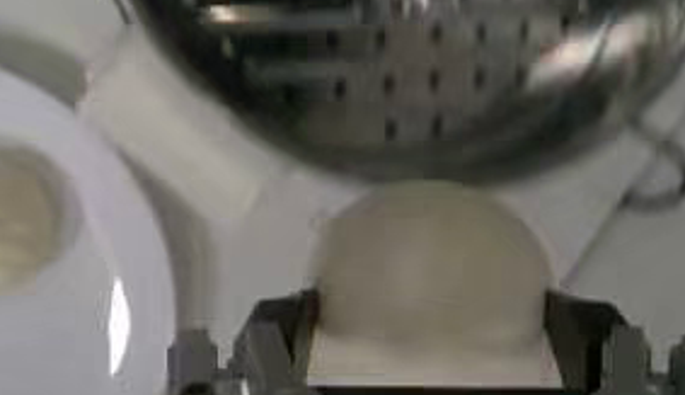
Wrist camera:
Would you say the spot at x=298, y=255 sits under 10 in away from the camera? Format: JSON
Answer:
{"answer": false}
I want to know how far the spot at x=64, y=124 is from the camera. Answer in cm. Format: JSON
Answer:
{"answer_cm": 48.6}
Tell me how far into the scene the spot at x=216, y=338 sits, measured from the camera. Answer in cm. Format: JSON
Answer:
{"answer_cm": 54.3}
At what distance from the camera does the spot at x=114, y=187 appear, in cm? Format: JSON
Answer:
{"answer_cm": 50.3}
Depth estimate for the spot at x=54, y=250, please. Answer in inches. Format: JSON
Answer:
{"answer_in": 19.7}
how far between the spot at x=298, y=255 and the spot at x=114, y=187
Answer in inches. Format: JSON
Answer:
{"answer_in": 5.1}
